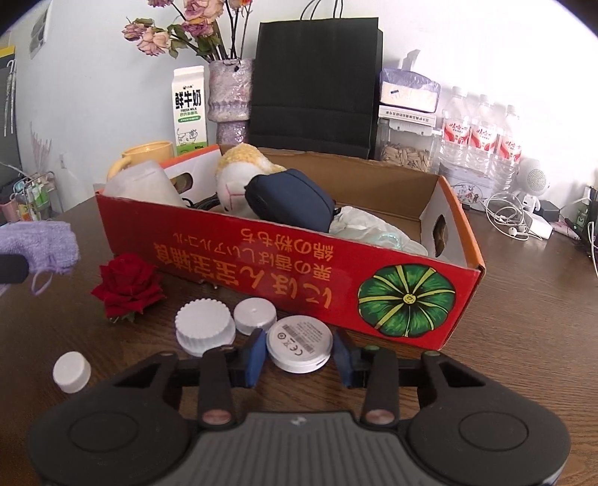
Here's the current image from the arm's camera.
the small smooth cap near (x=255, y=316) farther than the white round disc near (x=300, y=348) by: 3 cm
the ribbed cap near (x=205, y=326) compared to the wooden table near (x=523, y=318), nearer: The ribbed cap
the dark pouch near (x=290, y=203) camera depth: 19 cm
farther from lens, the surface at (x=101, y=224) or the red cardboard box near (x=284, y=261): The surface at (x=101, y=224)
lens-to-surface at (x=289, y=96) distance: 47 cm
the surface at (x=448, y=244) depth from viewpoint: 20 cm
